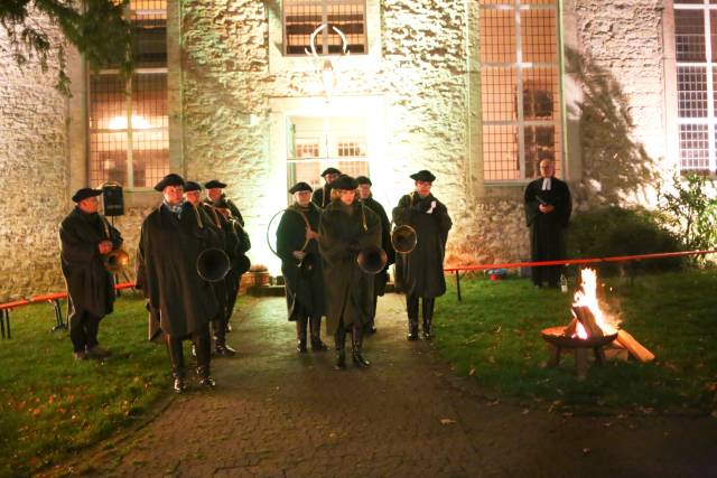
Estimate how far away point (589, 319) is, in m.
5.914
